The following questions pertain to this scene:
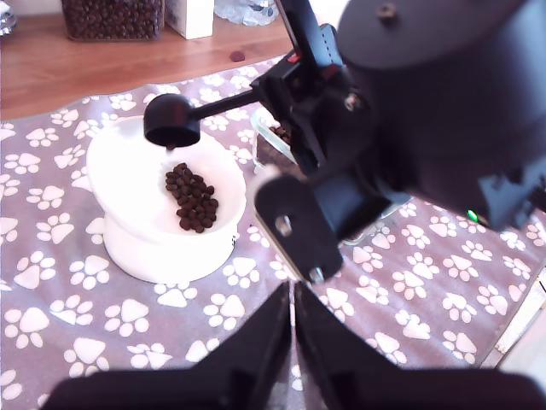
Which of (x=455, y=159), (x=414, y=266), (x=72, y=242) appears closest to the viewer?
(x=455, y=159)

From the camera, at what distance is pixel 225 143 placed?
47.6 centimetres

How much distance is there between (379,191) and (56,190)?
323mm

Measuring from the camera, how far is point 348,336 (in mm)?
92

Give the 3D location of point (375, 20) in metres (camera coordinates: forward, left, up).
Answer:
(0.120, -0.030, 0.058)

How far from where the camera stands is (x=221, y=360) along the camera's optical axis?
0.269 ft

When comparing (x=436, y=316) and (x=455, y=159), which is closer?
(x=455, y=159)

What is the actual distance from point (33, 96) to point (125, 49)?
6.75 inches

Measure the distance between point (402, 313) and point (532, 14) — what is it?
30.0 cm

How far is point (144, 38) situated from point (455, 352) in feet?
1.983

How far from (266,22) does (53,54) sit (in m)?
0.392

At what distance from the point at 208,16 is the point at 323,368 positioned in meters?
0.686

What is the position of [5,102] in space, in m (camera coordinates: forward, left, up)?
(0.451, 0.320, 0.125)

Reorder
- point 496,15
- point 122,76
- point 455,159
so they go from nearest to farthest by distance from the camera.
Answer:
point 496,15 → point 455,159 → point 122,76

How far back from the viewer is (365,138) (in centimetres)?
17.9

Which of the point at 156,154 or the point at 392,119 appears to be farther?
the point at 156,154

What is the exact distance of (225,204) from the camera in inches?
13.68

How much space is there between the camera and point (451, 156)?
12.9cm

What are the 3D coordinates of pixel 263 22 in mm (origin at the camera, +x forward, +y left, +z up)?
(752, 31, 362)

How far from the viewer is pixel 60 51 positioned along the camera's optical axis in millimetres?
549

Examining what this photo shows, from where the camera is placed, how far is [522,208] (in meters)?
0.169

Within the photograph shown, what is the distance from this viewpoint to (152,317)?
0.306 meters
